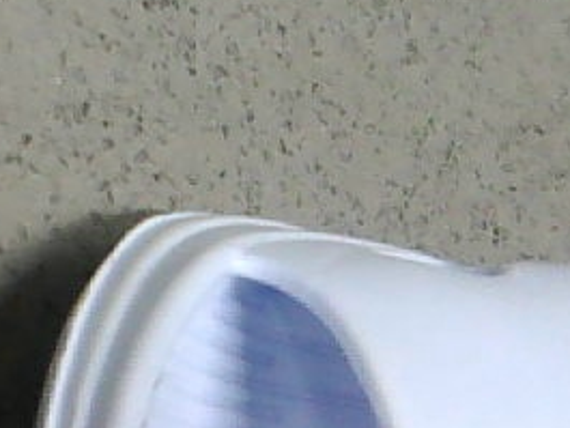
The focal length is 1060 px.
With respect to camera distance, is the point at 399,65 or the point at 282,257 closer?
the point at 282,257

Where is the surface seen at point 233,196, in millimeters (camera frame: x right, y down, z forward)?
(-10, -3, 197)

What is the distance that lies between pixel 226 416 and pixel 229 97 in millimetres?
78

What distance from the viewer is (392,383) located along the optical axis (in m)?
0.15

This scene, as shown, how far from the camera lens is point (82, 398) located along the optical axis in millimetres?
121

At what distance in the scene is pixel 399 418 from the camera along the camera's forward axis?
0.471 feet

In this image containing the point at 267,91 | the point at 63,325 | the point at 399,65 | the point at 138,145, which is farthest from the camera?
the point at 399,65

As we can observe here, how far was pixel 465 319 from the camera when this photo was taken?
165 millimetres

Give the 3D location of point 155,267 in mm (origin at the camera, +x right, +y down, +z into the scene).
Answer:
(-17, 7, 141)

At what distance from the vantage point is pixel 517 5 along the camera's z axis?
0.33m

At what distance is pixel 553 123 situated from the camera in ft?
1.06

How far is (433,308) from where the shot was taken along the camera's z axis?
6.39 inches

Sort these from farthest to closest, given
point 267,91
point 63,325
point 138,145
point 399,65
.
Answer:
point 399,65 > point 267,91 > point 138,145 > point 63,325

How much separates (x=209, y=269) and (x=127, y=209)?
0.111 ft

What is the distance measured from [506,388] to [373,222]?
7.6 cm

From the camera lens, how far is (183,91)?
7.64 inches

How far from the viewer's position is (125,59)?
0.18 m

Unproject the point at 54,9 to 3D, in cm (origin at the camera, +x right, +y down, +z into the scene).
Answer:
(-3.8, -3.4, 17.3)

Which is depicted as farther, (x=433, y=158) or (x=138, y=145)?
(x=433, y=158)

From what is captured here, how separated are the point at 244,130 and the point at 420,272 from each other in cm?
5.2

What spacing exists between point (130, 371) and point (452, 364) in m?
0.05

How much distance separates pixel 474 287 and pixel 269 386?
0.137 ft

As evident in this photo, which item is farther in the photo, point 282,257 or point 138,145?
point 138,145
